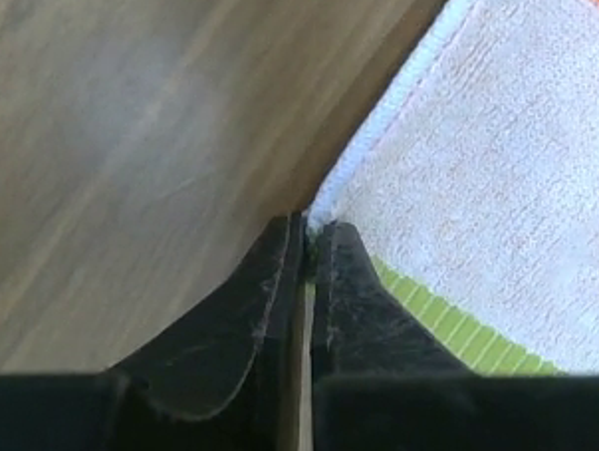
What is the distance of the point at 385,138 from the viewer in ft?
0.477

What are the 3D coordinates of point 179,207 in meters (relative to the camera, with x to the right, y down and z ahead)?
(-0.023, -0.004, 0.155)

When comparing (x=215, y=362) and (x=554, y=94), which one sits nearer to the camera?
(x=215, y=362)

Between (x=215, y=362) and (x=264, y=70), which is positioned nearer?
(x=215, y=362)

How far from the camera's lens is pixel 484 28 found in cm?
13.5

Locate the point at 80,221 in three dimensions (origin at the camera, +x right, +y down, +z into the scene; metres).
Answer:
(-0.043, -0.001, 0.156)

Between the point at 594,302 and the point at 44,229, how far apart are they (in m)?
0.113

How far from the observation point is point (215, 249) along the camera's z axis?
159 millimetres

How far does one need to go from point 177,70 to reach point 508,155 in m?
0.064

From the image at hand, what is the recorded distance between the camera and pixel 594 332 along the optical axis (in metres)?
0.164

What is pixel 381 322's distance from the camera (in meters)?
0.094

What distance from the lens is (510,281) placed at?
0.159 m

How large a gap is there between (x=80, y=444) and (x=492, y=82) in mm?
116

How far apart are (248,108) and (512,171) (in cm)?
5.2

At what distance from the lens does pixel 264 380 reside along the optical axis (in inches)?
3.42

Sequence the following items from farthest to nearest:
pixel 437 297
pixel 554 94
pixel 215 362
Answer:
pixel 437 297, pixel 554 94, pixel 215 362

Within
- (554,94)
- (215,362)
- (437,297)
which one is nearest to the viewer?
(215,362)

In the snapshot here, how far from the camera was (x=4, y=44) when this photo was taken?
0.459ft

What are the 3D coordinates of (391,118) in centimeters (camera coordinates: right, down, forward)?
(1.7, -2.0, 14.4)

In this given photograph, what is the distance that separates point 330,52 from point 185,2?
1.07 inches

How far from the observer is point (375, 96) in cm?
14.3
